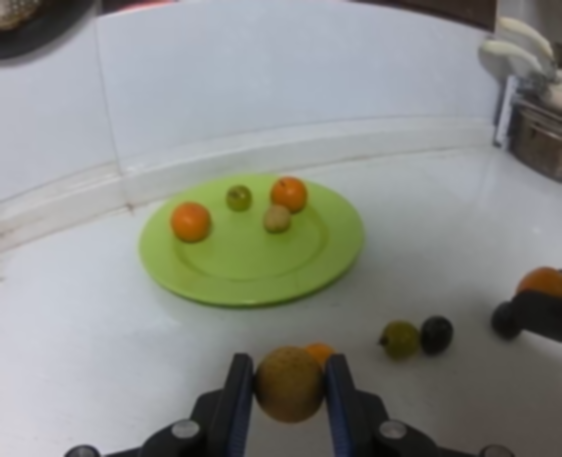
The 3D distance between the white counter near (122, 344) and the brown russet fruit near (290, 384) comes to 18.9 centimeters.
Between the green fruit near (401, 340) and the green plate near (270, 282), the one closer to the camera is the green fruit.
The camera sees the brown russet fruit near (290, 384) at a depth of 10.5 centimeters.
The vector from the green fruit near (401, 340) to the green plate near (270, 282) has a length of 11.6 centimeters.
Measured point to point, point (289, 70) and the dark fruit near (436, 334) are 36.7 centimeters apart.
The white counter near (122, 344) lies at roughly 24.1 centimeters from the camera.
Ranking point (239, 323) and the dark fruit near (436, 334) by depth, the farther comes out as point (239, 323).
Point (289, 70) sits 43.2 centimeters from the camera.
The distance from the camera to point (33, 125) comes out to 32.7 centimeters.
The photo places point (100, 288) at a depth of 29.5 centimeters.
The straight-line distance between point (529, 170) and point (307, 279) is 56.8 centimeters.
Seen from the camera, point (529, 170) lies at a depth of 55.8 centimeters.
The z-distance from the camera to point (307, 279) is 28.0 centimeters.
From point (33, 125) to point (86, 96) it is 7.4 centimeters.
